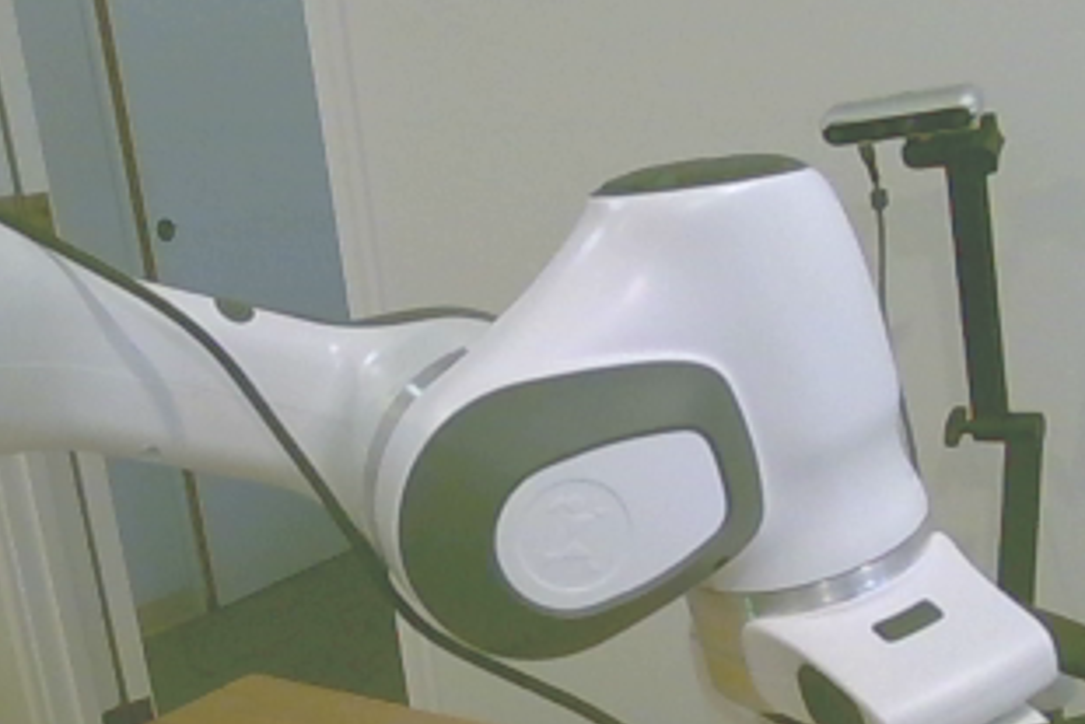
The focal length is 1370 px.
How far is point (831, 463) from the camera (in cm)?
41.9
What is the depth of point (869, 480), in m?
0.427
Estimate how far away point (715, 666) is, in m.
0.472
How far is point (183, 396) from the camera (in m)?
0.474
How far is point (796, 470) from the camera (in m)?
0.418
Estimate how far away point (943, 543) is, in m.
0.452
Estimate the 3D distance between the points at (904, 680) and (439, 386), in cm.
16.3
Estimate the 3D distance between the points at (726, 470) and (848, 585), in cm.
6.5
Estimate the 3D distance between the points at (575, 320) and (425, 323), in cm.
11.1
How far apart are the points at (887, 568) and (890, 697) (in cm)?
4.8
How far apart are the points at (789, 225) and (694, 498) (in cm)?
8.5
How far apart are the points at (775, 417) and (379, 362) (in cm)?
14.7
